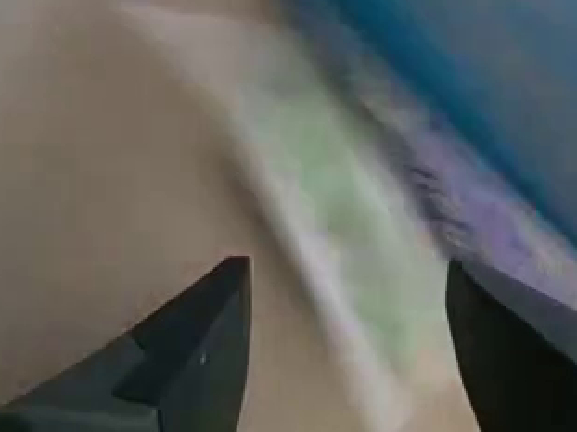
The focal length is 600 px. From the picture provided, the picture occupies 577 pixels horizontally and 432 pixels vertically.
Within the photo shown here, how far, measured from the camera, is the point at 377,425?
5.15 inches

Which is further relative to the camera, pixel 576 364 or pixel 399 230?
pixel 399 230

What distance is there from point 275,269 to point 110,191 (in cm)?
3.8

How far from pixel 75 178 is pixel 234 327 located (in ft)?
0.14

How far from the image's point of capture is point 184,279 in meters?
0.11

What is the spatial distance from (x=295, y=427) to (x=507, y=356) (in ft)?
0.16

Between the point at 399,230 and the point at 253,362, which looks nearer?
the point at 253,362

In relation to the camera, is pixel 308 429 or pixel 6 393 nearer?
pixel 6 393

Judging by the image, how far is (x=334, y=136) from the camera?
0.506ft

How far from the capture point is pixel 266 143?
5.45 inches

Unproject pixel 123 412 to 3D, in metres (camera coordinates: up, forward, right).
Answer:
(-0.018, 0.057, -0.015)

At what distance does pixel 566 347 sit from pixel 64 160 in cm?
8.5

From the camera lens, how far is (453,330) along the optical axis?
10.3 cm

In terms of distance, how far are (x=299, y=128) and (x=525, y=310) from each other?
80 millimetres

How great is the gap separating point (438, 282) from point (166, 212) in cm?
8.0

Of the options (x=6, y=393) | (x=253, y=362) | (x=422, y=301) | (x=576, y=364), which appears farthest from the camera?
(x=422, y=301)

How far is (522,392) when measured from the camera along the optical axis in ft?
0.26

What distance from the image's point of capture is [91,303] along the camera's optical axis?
0.10m

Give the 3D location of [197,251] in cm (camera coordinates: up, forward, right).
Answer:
(-0.7, 11.7, -1.7)

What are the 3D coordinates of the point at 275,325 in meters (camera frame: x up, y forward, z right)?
(-0.022, 0.123, -0.003)

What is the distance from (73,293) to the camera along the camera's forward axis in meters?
0.10

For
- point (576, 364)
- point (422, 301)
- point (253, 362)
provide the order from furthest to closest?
point (422, 301) → point (253, 362) → point (576, 364)

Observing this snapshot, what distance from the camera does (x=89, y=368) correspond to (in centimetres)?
6.6
